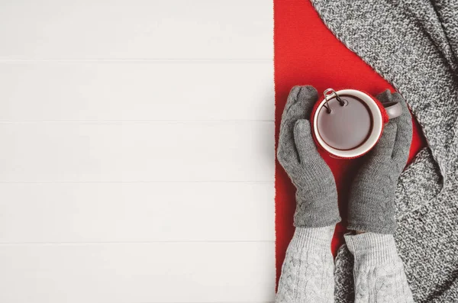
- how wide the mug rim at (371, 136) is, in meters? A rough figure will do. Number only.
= 0.09
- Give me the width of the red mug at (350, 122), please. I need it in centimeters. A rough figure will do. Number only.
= 9
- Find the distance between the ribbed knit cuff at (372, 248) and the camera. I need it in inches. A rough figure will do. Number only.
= 32
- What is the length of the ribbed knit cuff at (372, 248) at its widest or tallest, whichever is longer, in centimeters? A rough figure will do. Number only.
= 8
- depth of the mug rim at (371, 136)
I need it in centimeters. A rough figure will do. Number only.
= 75
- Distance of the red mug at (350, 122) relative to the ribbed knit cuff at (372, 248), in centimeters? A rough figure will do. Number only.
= 19
